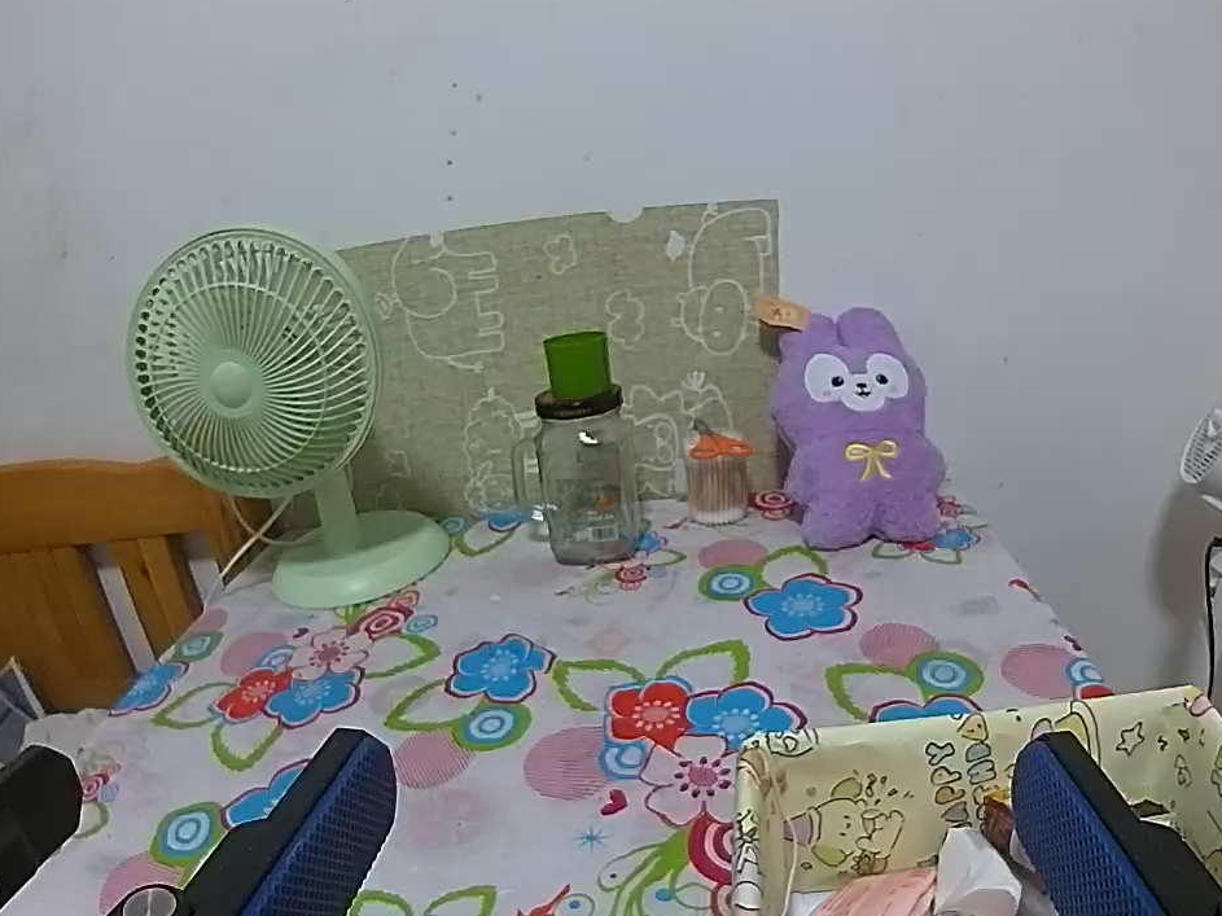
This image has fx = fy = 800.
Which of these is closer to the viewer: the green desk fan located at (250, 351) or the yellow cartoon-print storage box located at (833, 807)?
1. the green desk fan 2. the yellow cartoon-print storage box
2
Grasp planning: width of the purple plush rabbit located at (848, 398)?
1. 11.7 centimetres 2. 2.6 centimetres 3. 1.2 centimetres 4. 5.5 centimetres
1
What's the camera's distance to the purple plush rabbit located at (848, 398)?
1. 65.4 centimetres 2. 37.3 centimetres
1
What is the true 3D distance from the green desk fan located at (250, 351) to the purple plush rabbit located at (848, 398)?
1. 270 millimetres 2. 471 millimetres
2
